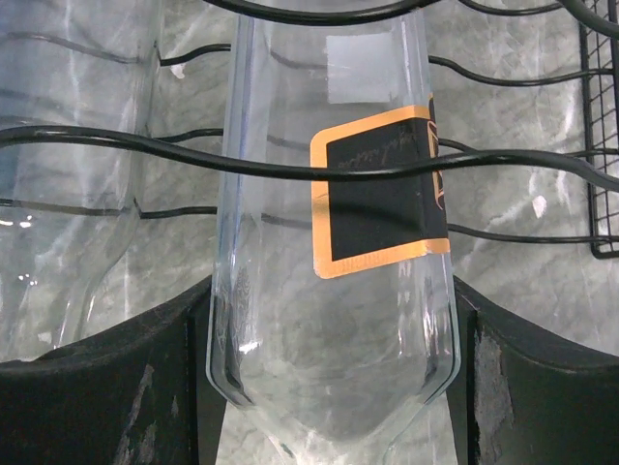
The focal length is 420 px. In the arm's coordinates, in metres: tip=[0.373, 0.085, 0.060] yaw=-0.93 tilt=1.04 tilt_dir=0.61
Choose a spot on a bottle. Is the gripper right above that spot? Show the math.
Bottle: pixel (334, 357)
Going straight down, the gripper lands at: (341, 283)
Gap right in the image ≈ -0.003 m
Gap up in the image ≈ -0.020 m
Image right, in the arm's axes = (cos(yaw), sin(yaw)) = (cos(-0.93), sin(-0.93)) = (0.598, -0.802)
Image up, in the arm's axes = (-sin(yaw), cos(yaw)) = (0.802, 0.598)
Move = gap right * image right + gap up * image up = -0.003 * (0.598, -0.802) + (-0.020) * (0.802, 0.598) = (-0.018, -0.010) m
Goal = tip + move = (0.373, 0.085) + (-0.018, -0.010) = (0.355, 0.075) m
Distance to move = sqrt((-0.018)^2 + (-0.010)^2) = 0.021 m
Lined up (within 0.02 m)? 0.021 >= 0.02, so no
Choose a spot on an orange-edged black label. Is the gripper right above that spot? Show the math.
Orange-edged black label: pixel (379, 218)
Going straight down, the gripper lands at: (341, 283)
Gap right in the image ≈ 0.009 m
Gap up in the image ≈ 0.013 m
Image right, in the arm's axes = (cos(yaw), sin(yaw)) = (cos(-0.93), sin(-0.93)) = (0.598, -0.802)
Image up, in the arm's axes = (-sin(yaw), cos(yaw)) = (0.802, 0.598)
Move = gap right * image right + gap up * image up = 0.009 * (0.598, -0.802) + 0.013 * (0.802, 0.598) = (0.016, 0.001) m
Goal = tip + move = (0.373, 0.085) + (0.016, 0.001) = (0.389, 0.086) m
Distance to move = sqrt(0.016^2 + 0.001^2) = 0.016 m
Lined up (within 0.02 m)? 0.016 < 0.02, so yes
